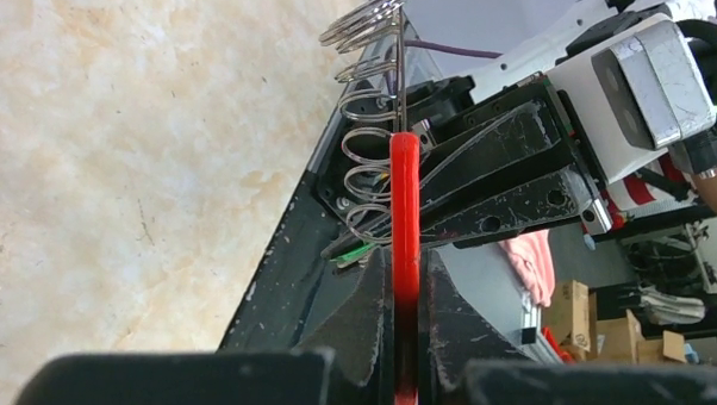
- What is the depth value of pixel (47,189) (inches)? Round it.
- 13 in
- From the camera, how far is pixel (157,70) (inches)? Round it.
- 16 in
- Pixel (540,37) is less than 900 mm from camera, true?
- yes
